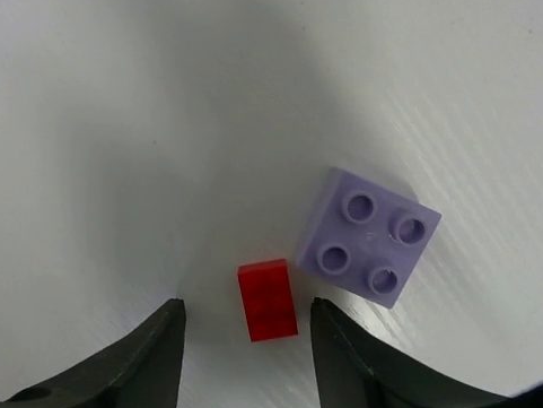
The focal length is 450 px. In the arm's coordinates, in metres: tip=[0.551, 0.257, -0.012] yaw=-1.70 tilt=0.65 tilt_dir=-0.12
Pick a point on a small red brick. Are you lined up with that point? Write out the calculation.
Small red brick: pixel (266, 298)
Spot straight below the gripper: (247, 309)
Error right in the picture: about 0.006 m
Error up in the picture: about 0.006 m
Picture right, in the arm's axes = (cos(yaw), sin(yaw)) = (cos(-1.70), sin(-1.70)) = (-0.129, -0.992)
Picture up, in the arm's axes = (-sin(yaw), cos(yaw)) = (0.992, -0.129)
Move = error right * picture right + error up * picture up = 0.006 * (-0.129, -0.992) + 0.006 * (0.992, -0.129) = (0.005, -0.007) m
Target = tip + move = (0.551, 0.257) + (0.005, -0.007) = (0.556, 0.250) m
Length of the move = sqrt(0.005^2 + (-0.007)^2) = 0.009 m
Lined up (within 0.02 m)? 0.009 < 0.02, so yes
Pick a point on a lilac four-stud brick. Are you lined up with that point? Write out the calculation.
Lilac four-stud brick: pixel (368, 239)
Spot straight below the gripper: (247, 309)
Error right in the picture: about 0.035 m
Error up in the picture: about 0.028 m
Picture right, in the arm's axes = (cos(yaw), sin(yaw)) = (cos(-1.70), sin(-1.70)) = (-0.129, -0.992)
Picture up, in the arm's axes = (-sin(yaw), cos(yaw)) = (0.992, -0.129)
Move = error right * picture right + error up * picture up = 0.035 * (-0.129, -0.992) + 0.028 * (0.992, -0.129) = (0.023, -0.038) m
Target = tip + move = (0.551, 0.257) + (0.023, -0.038) = (0.574, 0.219) m
Length of the move = sqrt(0.023^2 + (-0.038)^2) = 0.044 m
Lined up (within 0.02 m)? 0.044 >= 0.02, so no
